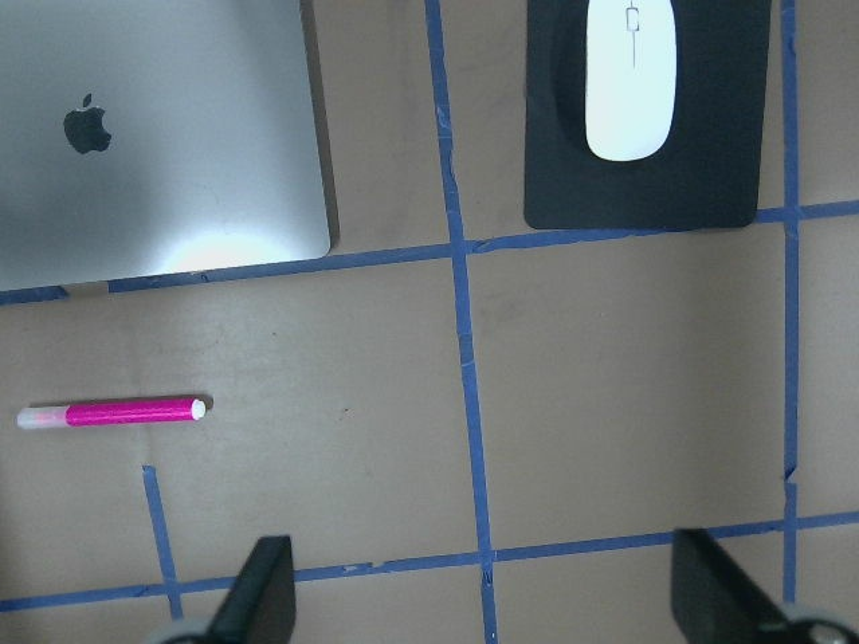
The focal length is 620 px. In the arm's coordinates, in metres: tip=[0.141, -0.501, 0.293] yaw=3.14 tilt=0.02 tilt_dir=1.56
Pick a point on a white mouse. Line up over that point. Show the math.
White mouse: pixel (631, 83)
Spot straight below the gripper: (450, 355)
Gap right in the picture ≈ 0.122 m
Gap up in the picture ≈ 0.183 m
Picture right, in the arm's axes = (cos(yaw), sin(yaw)) = (cos(3.14), sin(3.14)) = (-1.000, 0.002)
Picture up, in the arm's axes = (-sin(yaw), cos(yaw)) = (-0.002, -1.000)
Move = gap right * picture right + gap up * picture up = 0.122 * (-1.000, 0.002) + 0.183 * (-0.002, -1.000) = (-0.122, -0.183) m
Target = tip + move = (0.141, -0.501) + (-0.122, -0.183) = (0.019, -0.684) m
Distance to move = sqrt((-0.122)^2 + (-0.183)^2) = 0.220 m
Lined up before the move (within 0.02 m)? 0.220 >= 0.02, so no
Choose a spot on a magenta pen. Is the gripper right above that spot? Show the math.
Magenta pen: pixel (171, 409)
Spot straight below the gripper: (450, 355)
Gap right in the picture ≈ -0.201 m
Gap up in the picture ≈ -0.034 m
Picture right, in the arm's axes = (cos(yaw), sin(yaw)) = (cos(3.14), sin(3.14)) = (-1.000, 0.002)
Picture up, in the arm's axes = (-sin(yaw), cos(yaw)) = (-0.002, -1.000)
Move = gap right * picture right + gap up * picture up = -0.201 * (-1.000, 0.002) + (-0.034) * (-0.002, -1.000) = (0.201, 0.034) m
Target = tip + move = (0.141, -0.501) + (0.201, 0.034) = (0.342, -0.467) m
Distance to move = sqrt(0.201^2 + 0.034^2) = 0.204 m
Lined up (within 0.02 m)? 0.204 >= 0.02, so no
